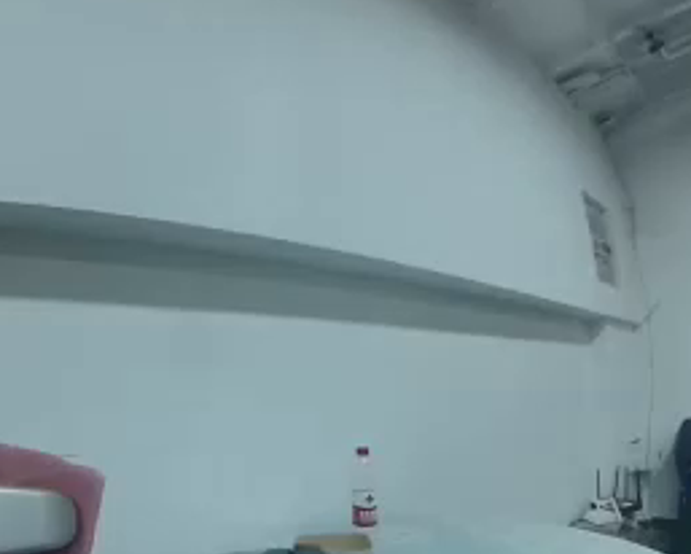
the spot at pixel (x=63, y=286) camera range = 77.1 cm
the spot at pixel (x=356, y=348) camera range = 120.5 cm
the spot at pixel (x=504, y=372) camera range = 164.0 cm
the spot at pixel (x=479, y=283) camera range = 143.7 cm
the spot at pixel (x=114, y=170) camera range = 76.3 cm
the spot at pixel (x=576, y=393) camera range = 202.9 cm
